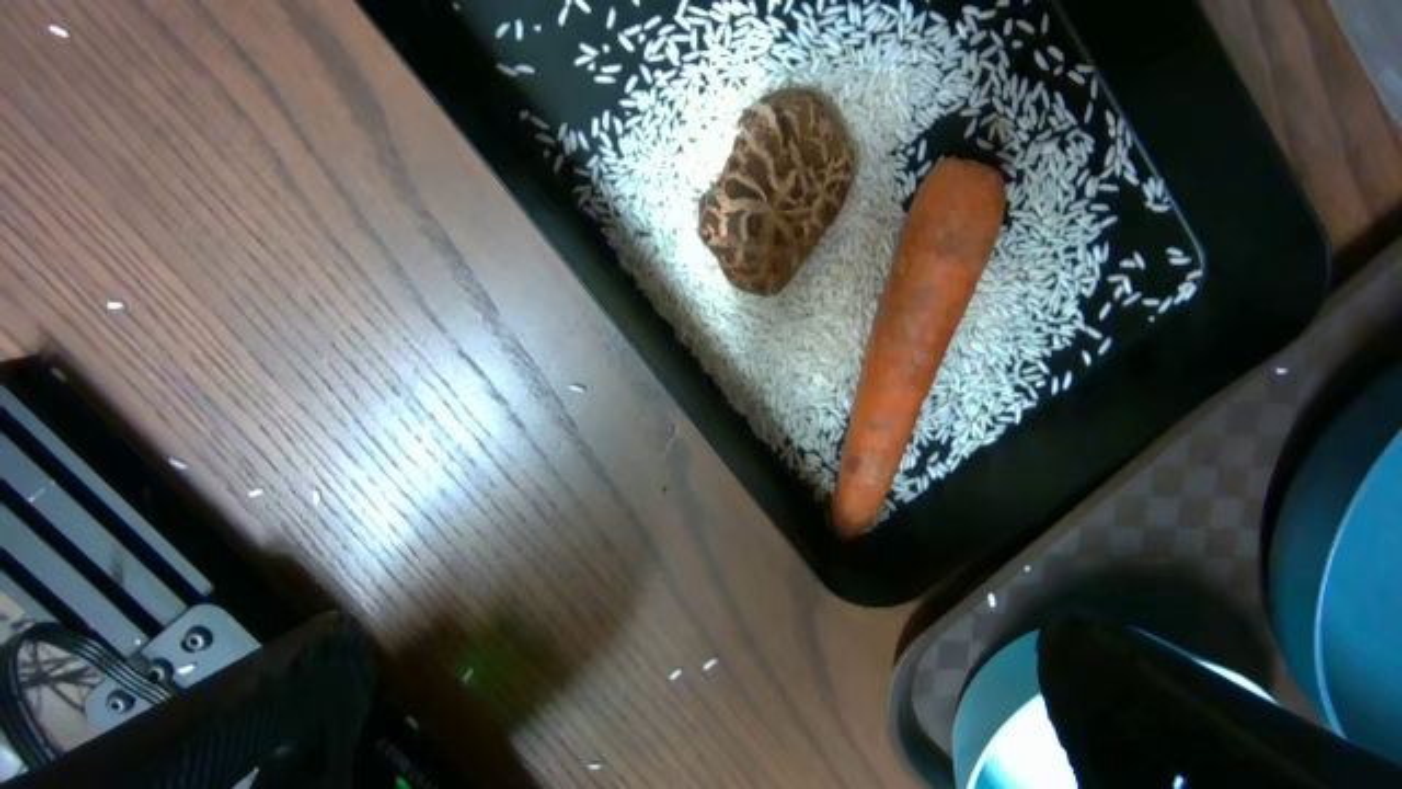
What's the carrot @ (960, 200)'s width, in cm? 2.4 cm
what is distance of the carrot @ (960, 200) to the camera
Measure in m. 0.215 m
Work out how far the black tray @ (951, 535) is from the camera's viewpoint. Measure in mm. 250 mm
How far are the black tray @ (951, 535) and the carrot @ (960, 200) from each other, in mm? 114 mm
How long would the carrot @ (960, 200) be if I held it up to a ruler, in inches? 5.1 in
